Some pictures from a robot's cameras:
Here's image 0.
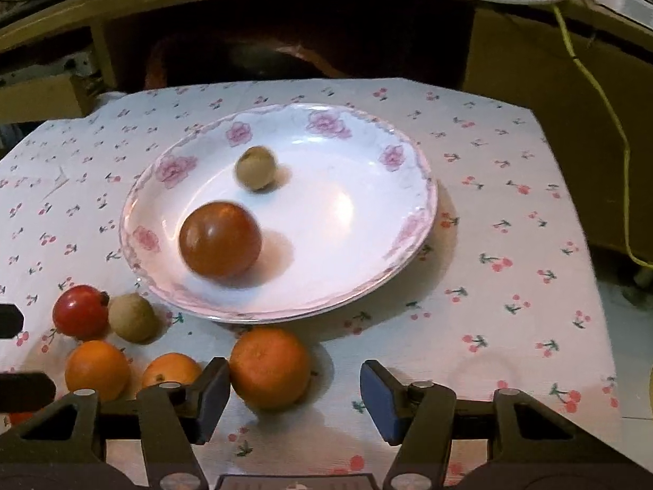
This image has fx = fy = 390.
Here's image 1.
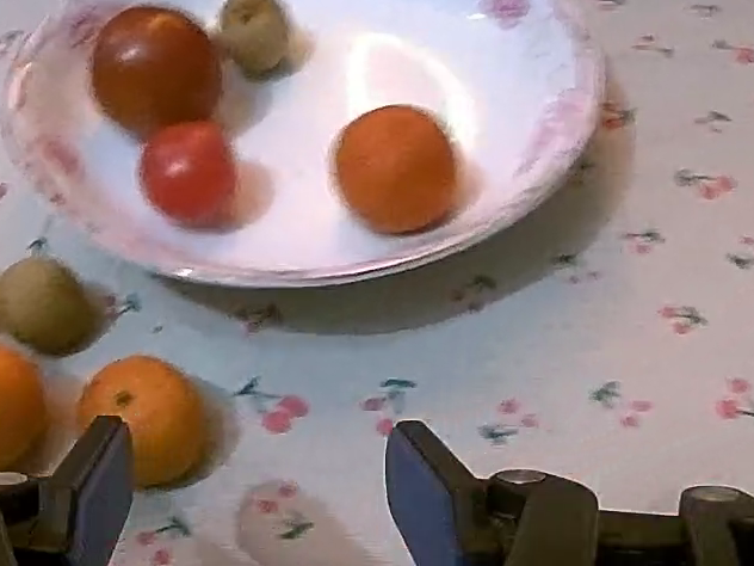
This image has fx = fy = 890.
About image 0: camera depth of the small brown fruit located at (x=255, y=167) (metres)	0.237
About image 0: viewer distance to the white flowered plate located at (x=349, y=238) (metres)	0.219
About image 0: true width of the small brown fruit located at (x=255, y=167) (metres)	0.028
